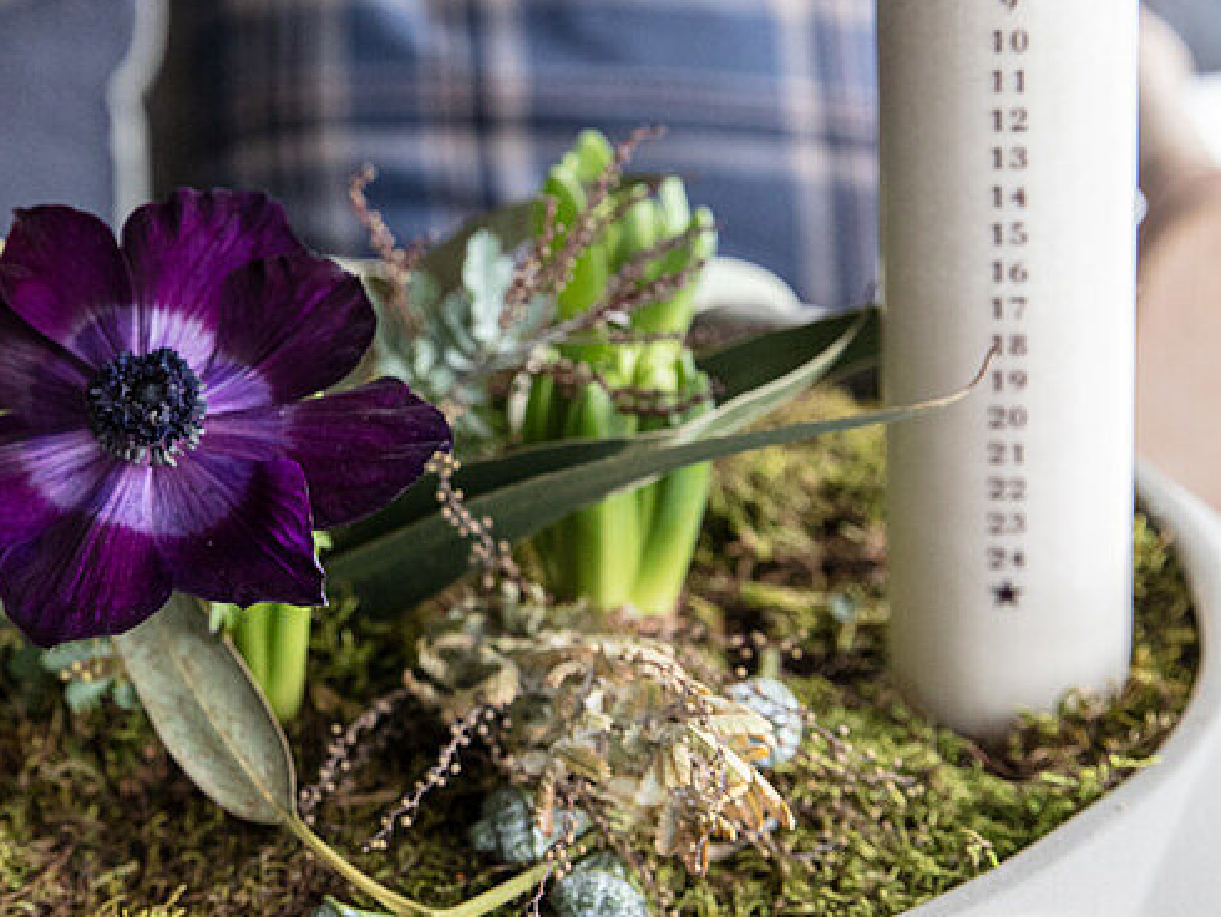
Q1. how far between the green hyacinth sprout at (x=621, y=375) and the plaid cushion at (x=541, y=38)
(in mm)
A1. 1026

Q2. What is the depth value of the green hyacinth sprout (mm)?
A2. 881

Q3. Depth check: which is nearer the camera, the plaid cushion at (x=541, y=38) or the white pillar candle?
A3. white pillar candle

